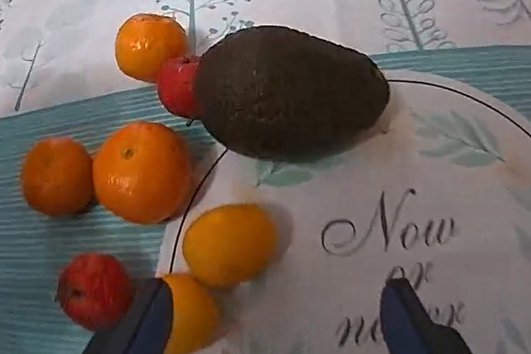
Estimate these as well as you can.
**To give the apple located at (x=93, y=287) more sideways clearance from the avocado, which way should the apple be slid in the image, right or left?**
left

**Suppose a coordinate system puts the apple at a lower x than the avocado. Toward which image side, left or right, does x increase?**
right

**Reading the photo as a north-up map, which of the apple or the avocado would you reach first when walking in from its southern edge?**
the apple

